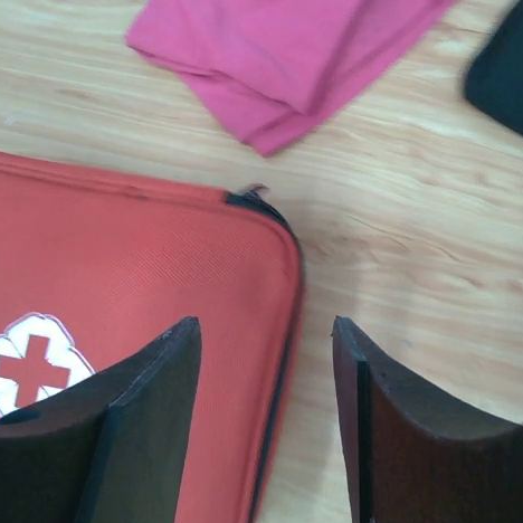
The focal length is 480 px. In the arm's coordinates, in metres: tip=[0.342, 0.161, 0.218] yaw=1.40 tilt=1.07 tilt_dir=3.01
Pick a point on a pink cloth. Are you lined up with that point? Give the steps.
Pink cloth: at (274, 58)
Going straight down, the gripper lands at: (290, 343)
Gap right in the image ≈ -0.016 m
Gap up in the image ≈ 0.208 m
Image right, in the arm's axes = (cos(yaw), sin(yaw)) = (cos(1.40), sin(1.40)) = (0.170, 0.985)
Image up, in the arm's axes = (-sin(yaw), cos(yaw)) = (-0.985, 0.170)
Move = gap right × image right + gap up × image up = -0.016 × (0.170, 0.985) + 0.208 × (-0.985, 0.170) = (-0.208, 0.020) m
Goal = tip + move = (0.342, 0.161) + (-0.208, 0.020) = (0.134, 0.181) m
Distance to move = √((-0.208)² + 0.020²) = 0.209 m
Lined up (within 0.02 m)? 0.209 ≥ 0.02, so no
